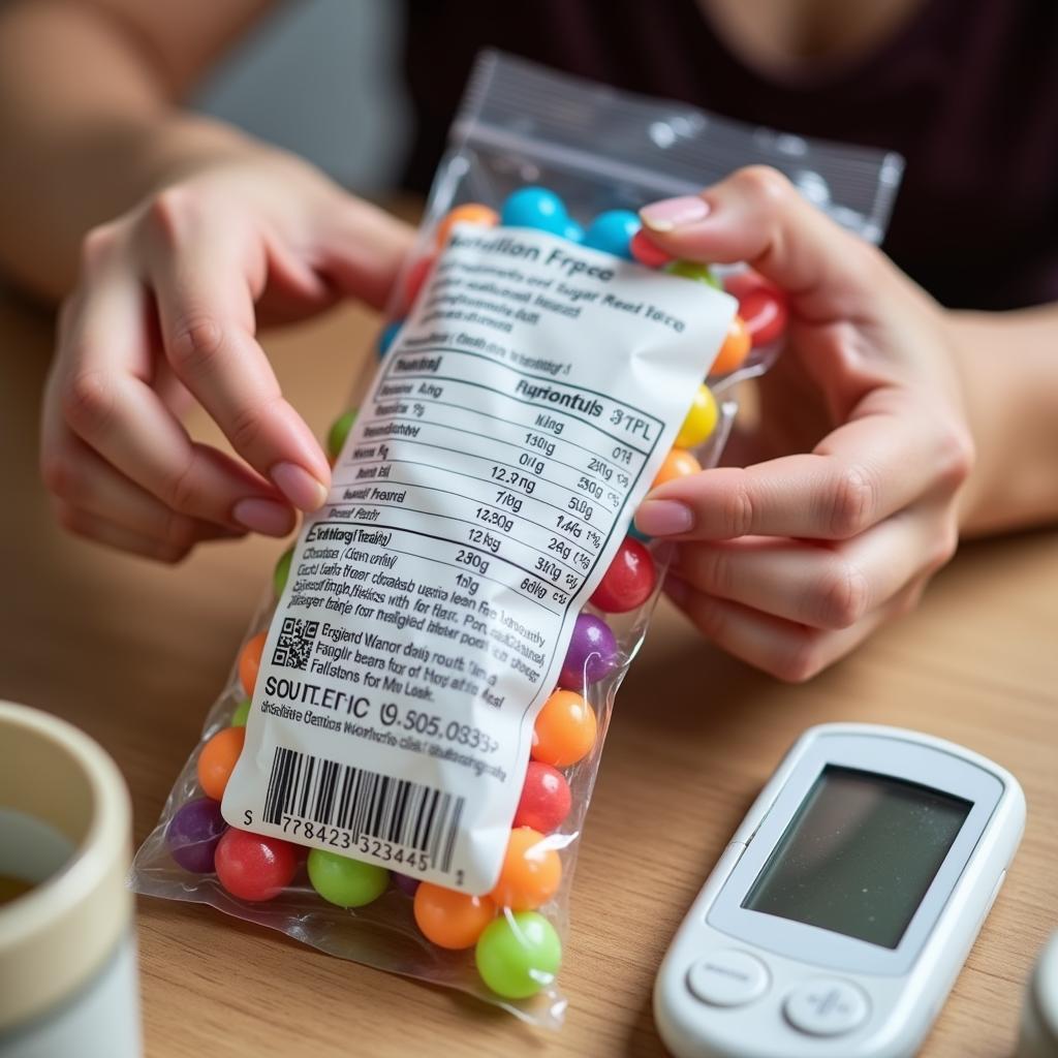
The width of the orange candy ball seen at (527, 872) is 0.017 m.
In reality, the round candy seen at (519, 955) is 0.018 m wide.
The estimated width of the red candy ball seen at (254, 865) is 0.017 m.
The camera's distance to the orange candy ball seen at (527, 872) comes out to 0.388 m.
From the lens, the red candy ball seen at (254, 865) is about 0.400 m away.
